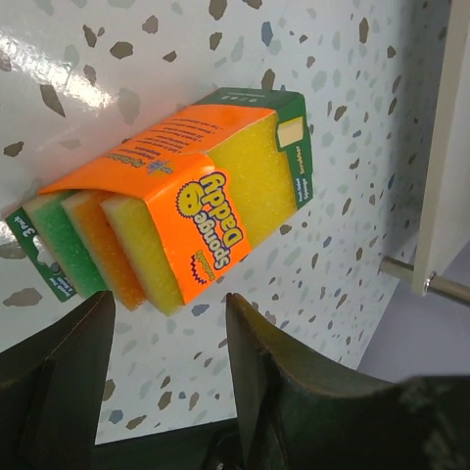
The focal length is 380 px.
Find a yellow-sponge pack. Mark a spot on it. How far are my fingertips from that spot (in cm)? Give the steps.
Where the fingertips would meet: pixel (168, 301), depth ≈ 14.8 cm
Yellow-sponge pack: pixel (208, 181), depth ≈ 18.4 cm
Ahead = object depth − fingertip depth = 18.4 − 14.8 = 3.6 cm
Right of the fingertips ≈ 1.7 cm
Down from the fingertips ≈ -5.2 cm
Total distance = √(ahead² + right² + down²) = √(3.6² + 1.7² + (-5.2)²) = 6.5 cm
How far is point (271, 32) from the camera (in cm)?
26.7
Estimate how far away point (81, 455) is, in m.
0.102
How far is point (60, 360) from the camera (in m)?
0.085
